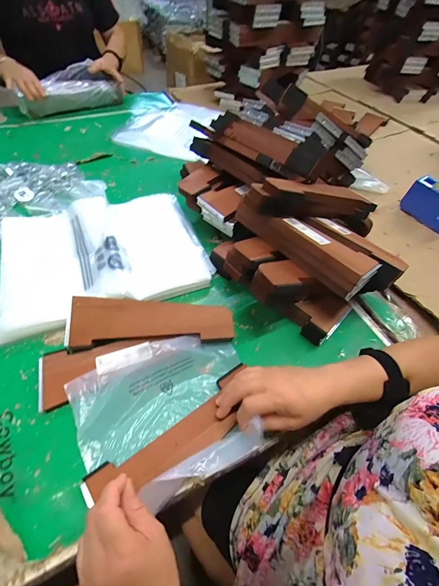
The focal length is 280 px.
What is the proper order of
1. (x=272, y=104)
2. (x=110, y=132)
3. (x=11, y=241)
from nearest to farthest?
(x=11, y=241) < (x=272, y=104) < (x=110, y=132)

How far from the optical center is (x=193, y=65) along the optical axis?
1.041m

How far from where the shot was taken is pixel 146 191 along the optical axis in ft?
2.319

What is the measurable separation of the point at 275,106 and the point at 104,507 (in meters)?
0.839

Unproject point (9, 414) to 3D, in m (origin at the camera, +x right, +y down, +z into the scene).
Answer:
(-0.284, 0.164, 0.378)

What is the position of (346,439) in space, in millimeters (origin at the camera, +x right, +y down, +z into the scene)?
(197, 227, 435)

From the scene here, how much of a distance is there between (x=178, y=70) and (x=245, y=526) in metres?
1.419

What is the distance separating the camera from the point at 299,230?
0.430m

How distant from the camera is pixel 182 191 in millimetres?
562

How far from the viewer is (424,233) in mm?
646

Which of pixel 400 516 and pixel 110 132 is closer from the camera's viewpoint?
pixel 400 516

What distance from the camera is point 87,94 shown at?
2.823 ft

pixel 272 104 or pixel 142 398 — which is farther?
pixel 272 104

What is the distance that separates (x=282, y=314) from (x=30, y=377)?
40.7cm

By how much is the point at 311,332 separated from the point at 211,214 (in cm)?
28.9

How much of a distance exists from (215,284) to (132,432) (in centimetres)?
28.1

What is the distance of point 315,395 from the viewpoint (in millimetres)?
348

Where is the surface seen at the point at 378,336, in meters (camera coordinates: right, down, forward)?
(0.285, 0.078, 0.500)

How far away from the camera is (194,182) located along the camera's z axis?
1.885ft

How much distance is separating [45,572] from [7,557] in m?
0.043

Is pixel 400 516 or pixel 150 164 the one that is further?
pixel 150 164

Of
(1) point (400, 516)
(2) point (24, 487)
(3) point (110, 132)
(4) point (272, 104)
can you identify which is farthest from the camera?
(3) point (110, 132)

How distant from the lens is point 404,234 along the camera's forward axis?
639mm
